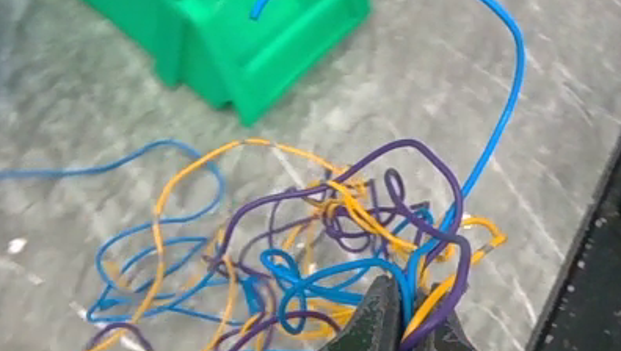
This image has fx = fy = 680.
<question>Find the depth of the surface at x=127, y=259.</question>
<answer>36.0 cm</answer>
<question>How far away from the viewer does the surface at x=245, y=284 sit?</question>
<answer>36.5 cm</answer>
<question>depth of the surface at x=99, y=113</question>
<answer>39.2 cm</answer>
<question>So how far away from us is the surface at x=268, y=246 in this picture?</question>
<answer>37.9 cm</answer>
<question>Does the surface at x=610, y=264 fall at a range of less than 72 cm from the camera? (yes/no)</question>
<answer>yes</answer>
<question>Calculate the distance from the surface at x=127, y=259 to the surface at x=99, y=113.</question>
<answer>8.4 cm</answer>
